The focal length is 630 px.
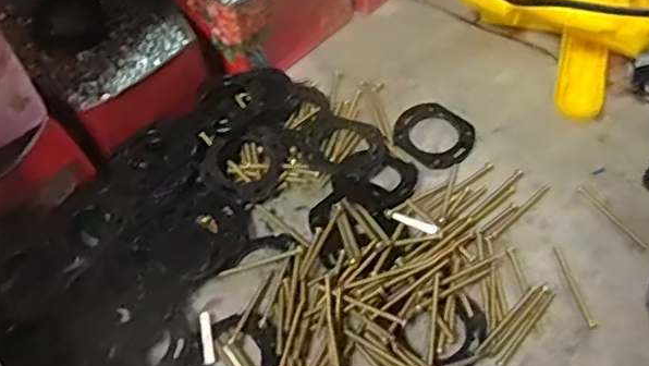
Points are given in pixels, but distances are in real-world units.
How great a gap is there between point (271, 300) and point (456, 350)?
11.4 centimetres

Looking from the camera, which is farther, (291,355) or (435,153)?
(435,153)

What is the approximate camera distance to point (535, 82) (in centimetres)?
47.9

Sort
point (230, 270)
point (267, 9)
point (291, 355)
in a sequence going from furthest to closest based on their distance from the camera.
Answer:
point (267, 9) → point (230, 270) → point (291, 355)

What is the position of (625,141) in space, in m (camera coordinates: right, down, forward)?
(0.217, -0.030, 0.442)

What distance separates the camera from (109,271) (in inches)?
15.16

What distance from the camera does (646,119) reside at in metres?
0.45

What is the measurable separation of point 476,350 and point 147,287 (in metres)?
0.19

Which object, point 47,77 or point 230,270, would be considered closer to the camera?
point 230,270

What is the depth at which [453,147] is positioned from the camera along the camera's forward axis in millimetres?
447

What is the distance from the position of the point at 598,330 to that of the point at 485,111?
179 mm

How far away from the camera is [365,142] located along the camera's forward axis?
1.485ft

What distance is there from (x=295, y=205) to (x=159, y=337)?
4.75 inches

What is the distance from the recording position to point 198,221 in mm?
426

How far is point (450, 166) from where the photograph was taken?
0.44 metres

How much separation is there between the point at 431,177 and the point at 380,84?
9.7cm

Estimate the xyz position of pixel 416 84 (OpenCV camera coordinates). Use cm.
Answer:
(7.3, -7.8, 49.1)

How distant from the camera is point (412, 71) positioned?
0.50 metres

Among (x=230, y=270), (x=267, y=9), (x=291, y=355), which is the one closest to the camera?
(x=291, y=355)

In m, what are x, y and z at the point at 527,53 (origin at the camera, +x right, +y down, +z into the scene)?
(0.165, -0.104, 0.497)

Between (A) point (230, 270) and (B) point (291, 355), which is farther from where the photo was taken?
(A) point (230, 270)

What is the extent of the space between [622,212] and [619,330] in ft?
0.27

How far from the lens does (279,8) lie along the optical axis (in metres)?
0.46
